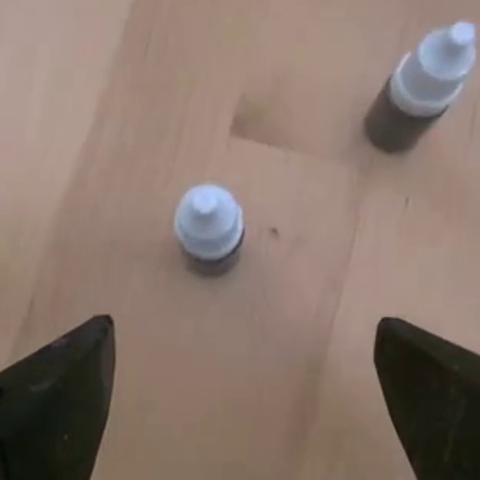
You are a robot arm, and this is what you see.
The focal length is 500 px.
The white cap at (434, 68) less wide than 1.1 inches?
Yep
